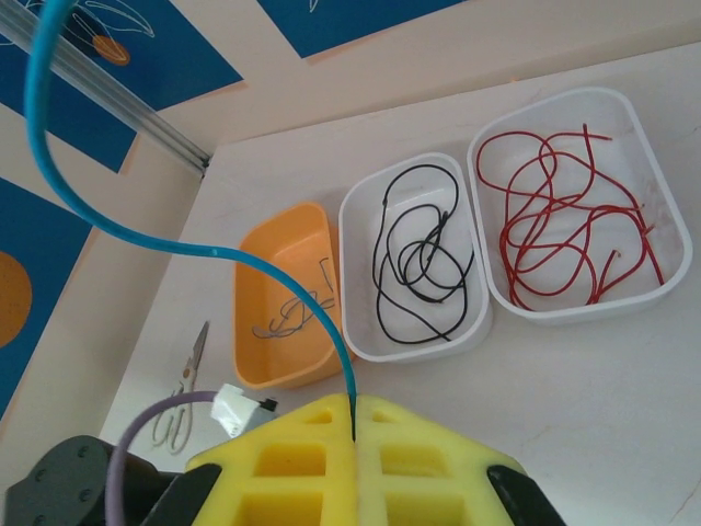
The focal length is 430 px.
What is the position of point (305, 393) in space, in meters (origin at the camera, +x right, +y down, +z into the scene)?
(-0.055, 0.166, 0.545)

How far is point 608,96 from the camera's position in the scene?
17.18 inches

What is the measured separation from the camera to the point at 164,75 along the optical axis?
29.30 inches

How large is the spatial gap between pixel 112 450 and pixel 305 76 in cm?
58.9

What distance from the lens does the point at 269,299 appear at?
2.096 feet

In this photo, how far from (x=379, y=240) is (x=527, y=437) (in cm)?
29.4

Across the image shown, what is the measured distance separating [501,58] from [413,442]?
610 millimetres

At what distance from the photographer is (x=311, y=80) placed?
0.68 m

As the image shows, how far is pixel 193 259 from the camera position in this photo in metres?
0.80

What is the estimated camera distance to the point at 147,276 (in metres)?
0.87

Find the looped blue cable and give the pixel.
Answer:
[208, 251]

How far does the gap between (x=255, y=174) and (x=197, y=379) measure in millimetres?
378

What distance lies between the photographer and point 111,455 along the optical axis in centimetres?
25.5

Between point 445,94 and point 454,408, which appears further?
point 445,94

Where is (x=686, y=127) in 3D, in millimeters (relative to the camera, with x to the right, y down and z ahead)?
(349, -140, 441)

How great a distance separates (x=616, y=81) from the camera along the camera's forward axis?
50.4cm

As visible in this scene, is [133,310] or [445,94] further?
[133,310]
